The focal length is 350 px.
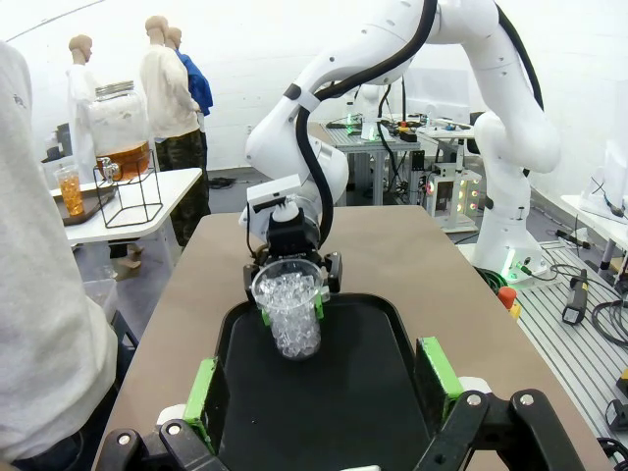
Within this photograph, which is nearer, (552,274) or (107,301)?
(552,274)

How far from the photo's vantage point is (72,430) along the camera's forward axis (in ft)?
1.148

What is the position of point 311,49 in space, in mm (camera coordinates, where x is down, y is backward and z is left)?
(-2367, -3643, 111)

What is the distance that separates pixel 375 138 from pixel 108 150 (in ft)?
6.314

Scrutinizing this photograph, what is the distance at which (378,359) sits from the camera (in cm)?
46.0

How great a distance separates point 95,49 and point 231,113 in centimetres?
192.9

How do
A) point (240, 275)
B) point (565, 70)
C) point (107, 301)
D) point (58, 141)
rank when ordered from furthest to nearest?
point (58, 141) > point (565, 70) > point (107, 301) > point (240, 275)

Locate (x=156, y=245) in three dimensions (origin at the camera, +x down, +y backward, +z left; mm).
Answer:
(-65, -2572, 1287)

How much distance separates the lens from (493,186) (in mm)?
761

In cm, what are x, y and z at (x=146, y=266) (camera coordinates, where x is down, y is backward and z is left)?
(8.8, -232.6, 124.6)

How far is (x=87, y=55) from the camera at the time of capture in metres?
1.775

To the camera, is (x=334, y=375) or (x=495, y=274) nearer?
(x=334, y=375)

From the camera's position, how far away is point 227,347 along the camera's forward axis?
0.477 meters

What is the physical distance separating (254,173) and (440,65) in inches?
103.38

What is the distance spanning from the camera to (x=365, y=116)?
2390 millimetres

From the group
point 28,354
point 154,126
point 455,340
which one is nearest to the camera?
point 28,354

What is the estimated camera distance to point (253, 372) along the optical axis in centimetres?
44.0

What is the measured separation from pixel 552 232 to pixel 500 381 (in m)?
3.324

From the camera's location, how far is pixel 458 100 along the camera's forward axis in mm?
2159

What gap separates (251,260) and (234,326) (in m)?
0.199

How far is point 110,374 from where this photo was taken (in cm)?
45.9

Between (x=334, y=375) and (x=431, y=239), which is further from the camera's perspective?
(x=431, y=239)

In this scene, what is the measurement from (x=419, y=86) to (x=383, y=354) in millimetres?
2410
